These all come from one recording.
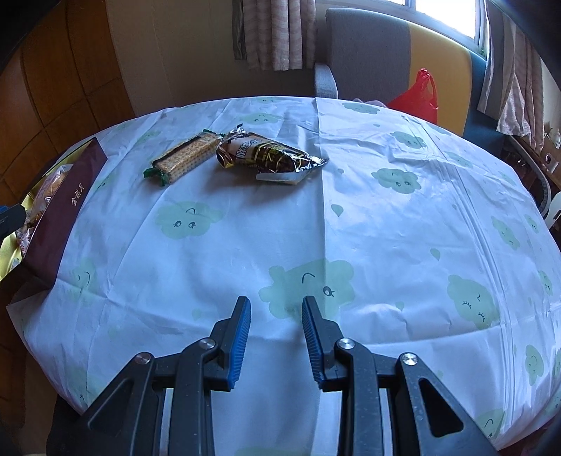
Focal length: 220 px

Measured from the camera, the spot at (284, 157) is 19.7 centimetres away.
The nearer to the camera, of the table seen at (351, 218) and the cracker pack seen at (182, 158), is the table.
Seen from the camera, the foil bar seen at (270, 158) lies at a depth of 19.9 centimetres.
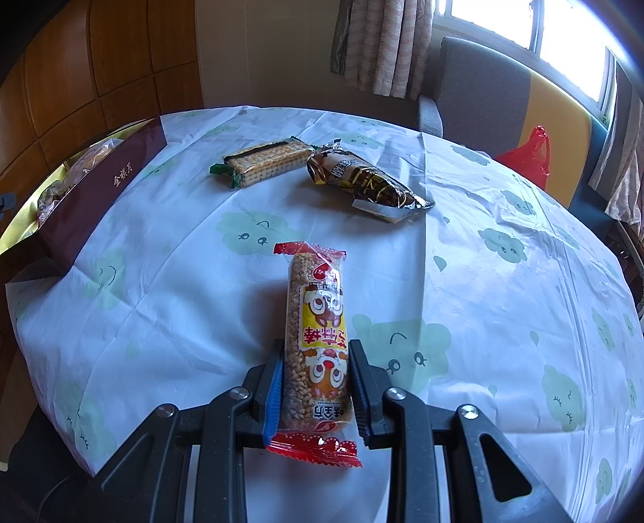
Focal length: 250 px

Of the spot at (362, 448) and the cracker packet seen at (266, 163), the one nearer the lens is the spot at (362, 448).
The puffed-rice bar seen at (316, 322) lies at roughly 10.6 centimetres from the camera.
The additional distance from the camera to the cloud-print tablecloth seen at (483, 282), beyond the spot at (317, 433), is 7.0 centimetres.
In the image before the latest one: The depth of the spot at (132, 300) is 13.8 centimetres.
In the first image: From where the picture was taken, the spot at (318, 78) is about 52.4 centimetres away.
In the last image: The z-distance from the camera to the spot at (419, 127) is 47.1 centimetres.
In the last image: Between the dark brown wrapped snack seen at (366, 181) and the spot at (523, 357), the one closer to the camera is the spot at (523, 357).
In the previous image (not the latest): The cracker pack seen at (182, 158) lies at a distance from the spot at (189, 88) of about 139.0 centimetres.
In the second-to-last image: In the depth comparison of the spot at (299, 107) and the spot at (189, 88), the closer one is the spot at (299, 107).
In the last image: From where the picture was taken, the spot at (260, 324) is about 13.1 centimetres away.
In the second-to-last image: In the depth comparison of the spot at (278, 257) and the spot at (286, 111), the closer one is the spot at (278, 257).
